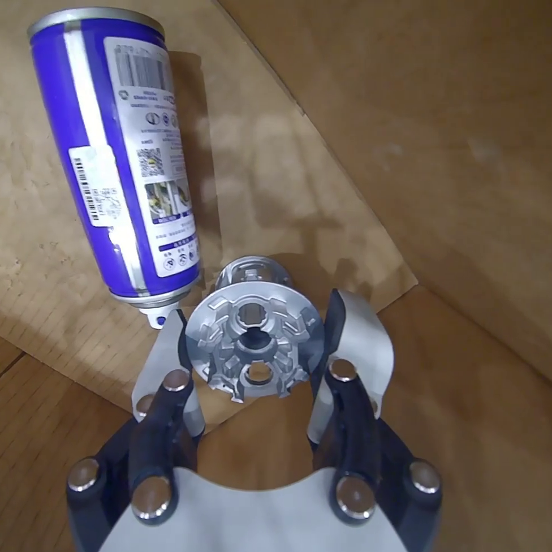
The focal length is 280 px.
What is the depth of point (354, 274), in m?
0.162
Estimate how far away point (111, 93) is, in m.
0.083
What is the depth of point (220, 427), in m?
0.213
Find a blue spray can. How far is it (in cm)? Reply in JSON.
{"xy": [122, 152], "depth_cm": 9.2}
